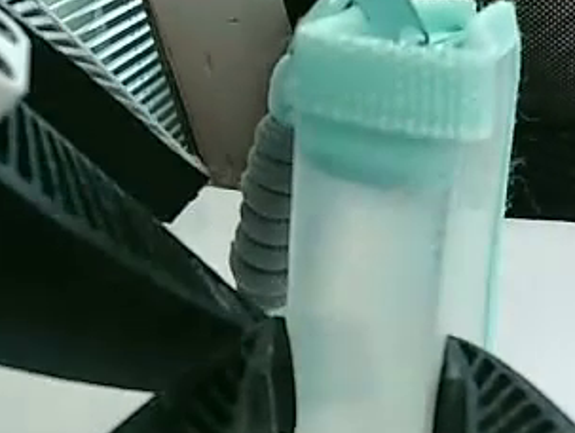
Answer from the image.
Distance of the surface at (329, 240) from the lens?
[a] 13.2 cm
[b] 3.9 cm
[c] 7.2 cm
a
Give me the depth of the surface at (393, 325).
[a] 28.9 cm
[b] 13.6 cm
b
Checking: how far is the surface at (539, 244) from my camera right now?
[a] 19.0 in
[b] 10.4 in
a
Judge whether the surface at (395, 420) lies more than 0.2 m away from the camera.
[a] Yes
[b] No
b
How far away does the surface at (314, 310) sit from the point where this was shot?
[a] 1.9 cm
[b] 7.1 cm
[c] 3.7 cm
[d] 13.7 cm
d
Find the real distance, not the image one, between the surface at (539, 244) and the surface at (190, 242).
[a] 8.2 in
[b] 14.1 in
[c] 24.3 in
a
